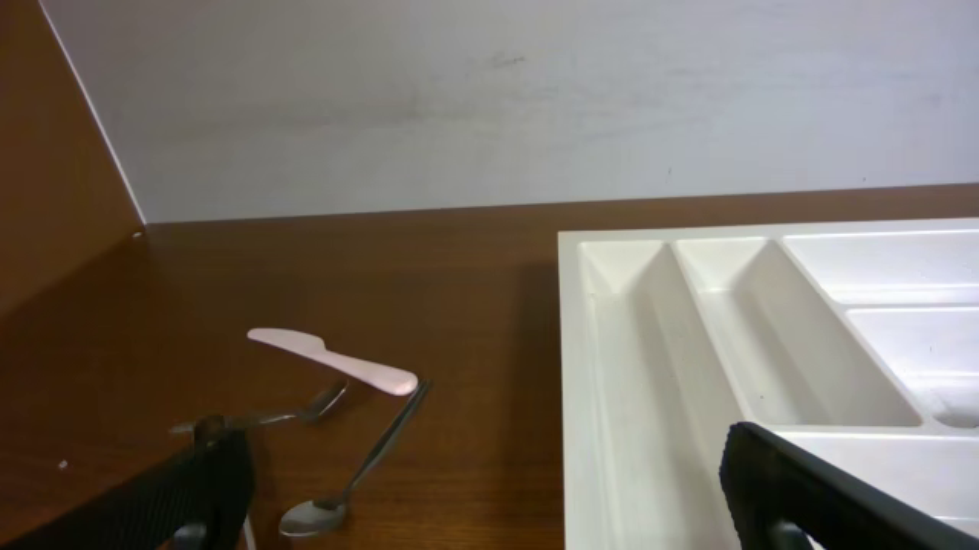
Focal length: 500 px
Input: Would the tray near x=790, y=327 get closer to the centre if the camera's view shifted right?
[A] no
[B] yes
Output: B
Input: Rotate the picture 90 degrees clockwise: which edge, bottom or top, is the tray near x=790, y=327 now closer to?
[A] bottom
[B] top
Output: A
